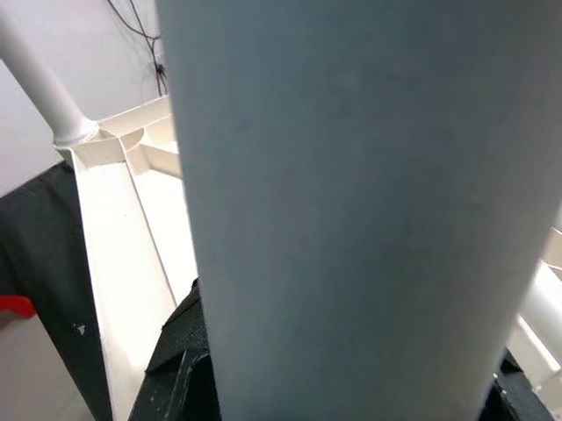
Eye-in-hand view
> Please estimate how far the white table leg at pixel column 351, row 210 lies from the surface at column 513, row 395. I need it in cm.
That's roughly 4.9 cm.
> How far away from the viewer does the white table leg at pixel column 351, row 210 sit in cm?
It's 4.6 cm away.
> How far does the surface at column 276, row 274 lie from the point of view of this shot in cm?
Roughly 5.2 cm.
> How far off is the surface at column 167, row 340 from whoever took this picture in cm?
Maybe 7.0 cm.
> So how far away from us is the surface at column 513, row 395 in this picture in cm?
It's about 6.3 cm away.
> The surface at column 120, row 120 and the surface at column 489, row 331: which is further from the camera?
The surface at column 120, row 120, I'd say.
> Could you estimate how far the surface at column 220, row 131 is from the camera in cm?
Approximately 4.8 cm.
